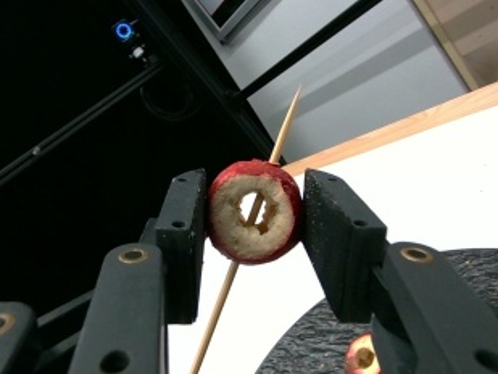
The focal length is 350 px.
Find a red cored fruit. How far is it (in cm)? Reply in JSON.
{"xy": [253, 244], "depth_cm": 9.6}
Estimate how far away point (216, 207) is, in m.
0.097
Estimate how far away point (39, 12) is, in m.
1.179
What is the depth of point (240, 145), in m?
1.504
